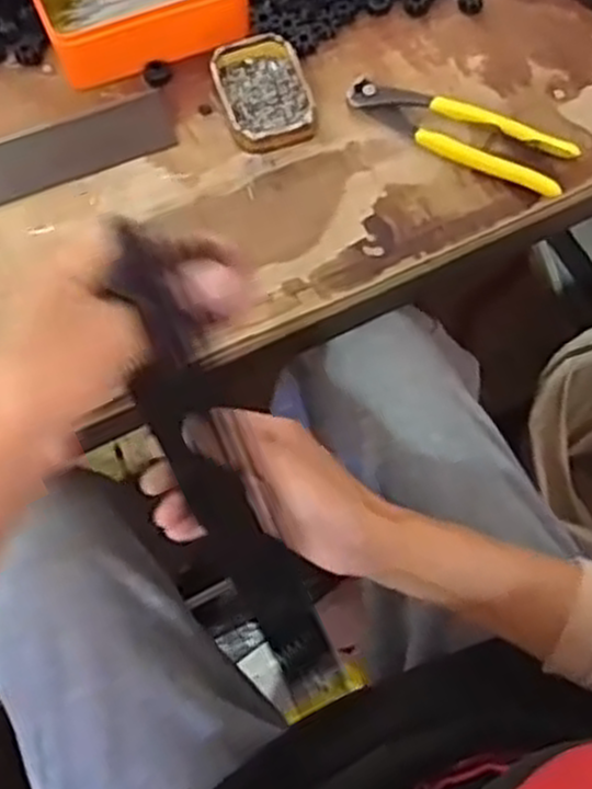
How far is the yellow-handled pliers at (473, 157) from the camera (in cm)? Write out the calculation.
Edges: (360, 77), (575, 158)
True size parallel to the image plane ≈ 16.5 cm
Size in pixels = √((575 − 360)² + (158 − 77)²) = 230 px
Focal length ≈ 860 px
Depth = focal length × true size ÷ size in pixels = 860 × 16.5 ÷ 230 = 61.7 cm
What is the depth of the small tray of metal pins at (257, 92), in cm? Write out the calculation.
Edges: (244, 39), (281, 147)
True size parallel to the image plane ≈ 8.2 cm
Size in pixels = √((281 − 244)² + (147 − 39)²) = 114 px
Depth = focal length × true size ÷ size in pixels = 860 × 8.2 ÷ 114 = 61.9 cm
